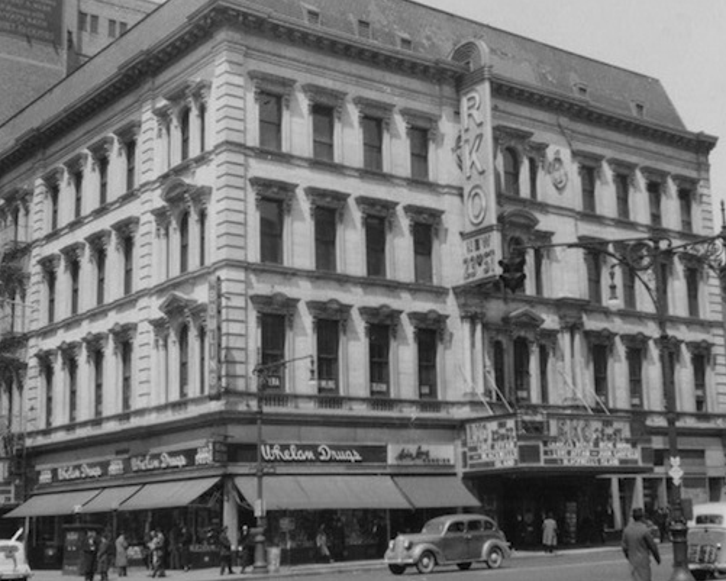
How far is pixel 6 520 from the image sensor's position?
5679 centimetres

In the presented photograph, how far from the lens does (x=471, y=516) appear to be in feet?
121

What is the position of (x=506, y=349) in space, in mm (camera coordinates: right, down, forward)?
(6048, 2504, 49389)

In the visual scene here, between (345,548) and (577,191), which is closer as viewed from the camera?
(345,548)

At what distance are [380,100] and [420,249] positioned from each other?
248 inches

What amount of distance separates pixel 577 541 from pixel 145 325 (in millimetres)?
20082

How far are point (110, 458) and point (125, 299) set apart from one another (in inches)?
255

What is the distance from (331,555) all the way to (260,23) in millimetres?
19931

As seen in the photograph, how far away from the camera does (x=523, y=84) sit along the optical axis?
5146 centimetres

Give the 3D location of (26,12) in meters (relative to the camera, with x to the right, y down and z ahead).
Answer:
(-20.07, -16.62, 70.52)

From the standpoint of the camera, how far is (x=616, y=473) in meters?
48.3

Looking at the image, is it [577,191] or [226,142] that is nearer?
[226,142]

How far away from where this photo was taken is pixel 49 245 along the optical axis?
181 ft

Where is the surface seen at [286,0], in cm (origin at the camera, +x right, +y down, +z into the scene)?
(-308, -1163, 4717)

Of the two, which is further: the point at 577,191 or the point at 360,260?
the point at 577,191

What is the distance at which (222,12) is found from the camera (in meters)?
43.4

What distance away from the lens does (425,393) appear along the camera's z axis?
47.0 metres

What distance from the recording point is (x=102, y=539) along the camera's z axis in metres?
40.2

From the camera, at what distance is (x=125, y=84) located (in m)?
49.4

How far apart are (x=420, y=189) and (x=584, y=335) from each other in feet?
35.1

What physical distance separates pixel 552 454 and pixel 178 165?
59.6ft
